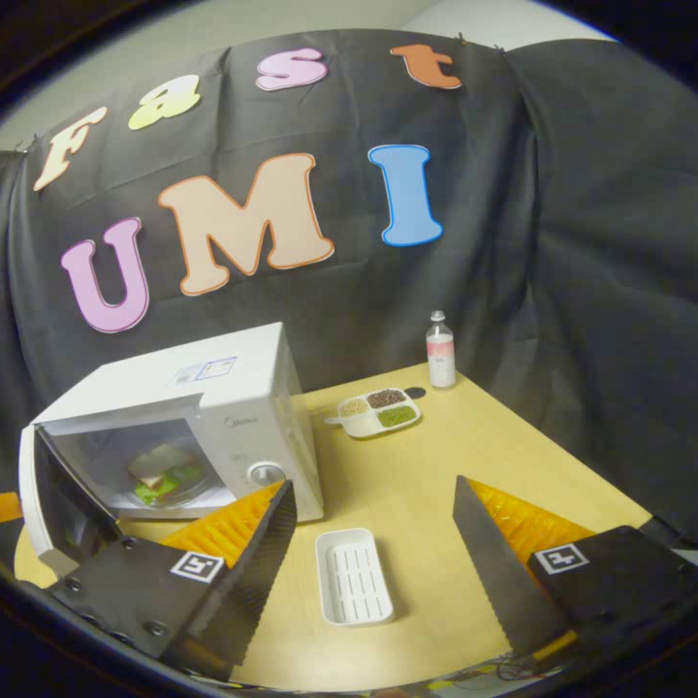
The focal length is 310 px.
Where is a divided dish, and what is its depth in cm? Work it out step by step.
Position in the image: (377, 411)
Opposite edges: (338, 424), (415, 402)
Size in pixels = sqrt((415 - 338)**2 + (424 - 402)**2) = 80 px
Real size ~ 16.4 cm
Distance = focal length * real size / size in pixels = 310 * 16.4 / 80 = 63.5 cm
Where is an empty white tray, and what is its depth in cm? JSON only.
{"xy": [355, 575], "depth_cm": 28.2}
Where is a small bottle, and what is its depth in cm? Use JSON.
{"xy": [439, 352], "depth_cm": 65.0}
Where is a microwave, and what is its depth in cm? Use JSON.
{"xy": [184, 417], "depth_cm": 30.4}
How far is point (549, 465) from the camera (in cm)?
40.4
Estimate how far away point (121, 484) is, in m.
0.390
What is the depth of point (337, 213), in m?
0.617
